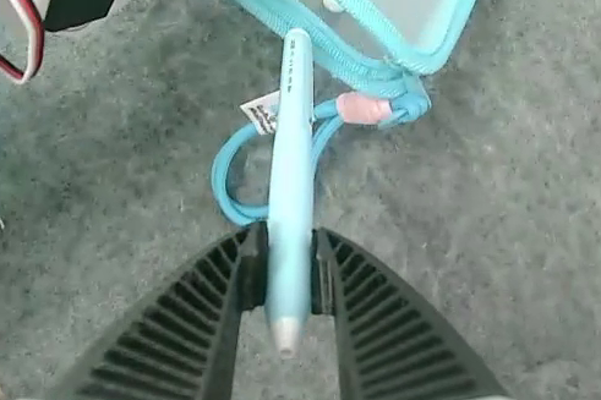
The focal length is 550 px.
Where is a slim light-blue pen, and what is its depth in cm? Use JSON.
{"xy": [290, 197], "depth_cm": 13.9}
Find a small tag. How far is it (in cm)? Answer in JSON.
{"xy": [266, 105], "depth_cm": 26.0}
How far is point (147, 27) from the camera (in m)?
0.290
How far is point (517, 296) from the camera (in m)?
0.298
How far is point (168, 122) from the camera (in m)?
0.284
